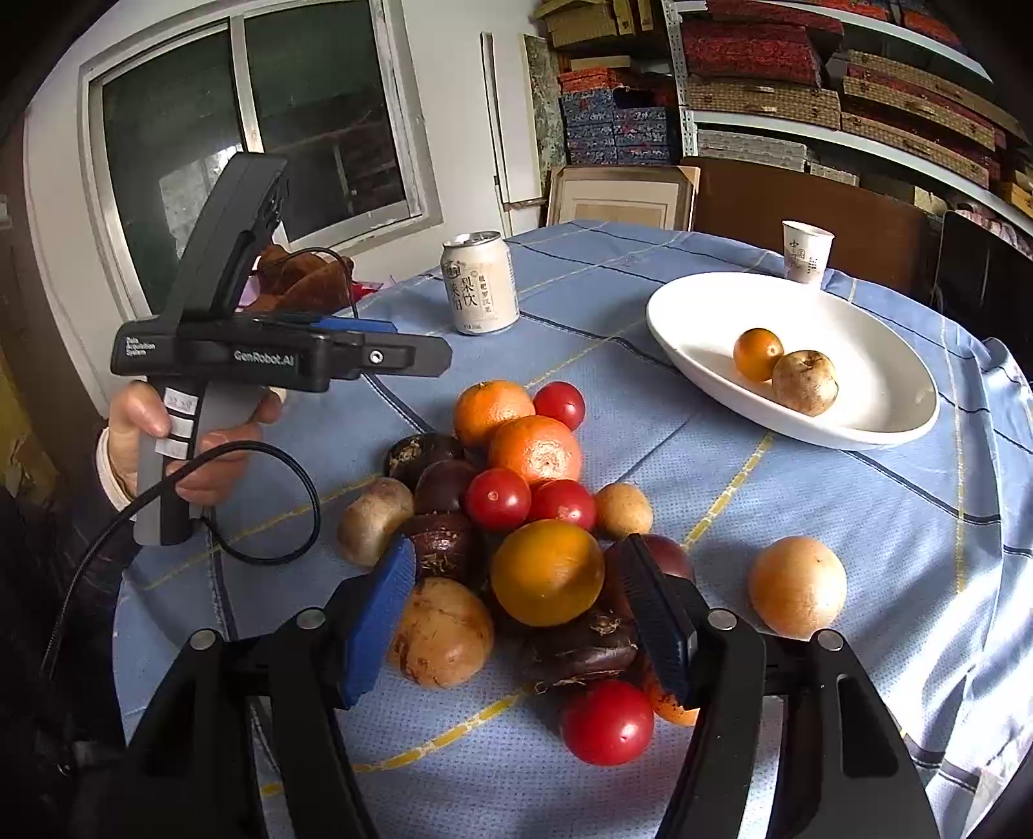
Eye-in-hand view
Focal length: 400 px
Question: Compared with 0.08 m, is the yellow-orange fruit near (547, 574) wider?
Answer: nope

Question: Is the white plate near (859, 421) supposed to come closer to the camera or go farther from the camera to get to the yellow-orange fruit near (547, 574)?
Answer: closer

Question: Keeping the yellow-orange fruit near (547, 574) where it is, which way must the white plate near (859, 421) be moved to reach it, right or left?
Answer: left

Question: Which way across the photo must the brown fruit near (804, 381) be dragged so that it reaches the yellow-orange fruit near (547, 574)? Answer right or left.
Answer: left

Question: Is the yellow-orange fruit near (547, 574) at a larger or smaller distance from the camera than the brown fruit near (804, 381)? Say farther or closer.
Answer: closer

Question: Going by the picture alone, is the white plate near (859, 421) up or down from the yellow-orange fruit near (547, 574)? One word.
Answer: up

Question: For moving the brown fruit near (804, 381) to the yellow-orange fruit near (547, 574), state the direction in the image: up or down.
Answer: down

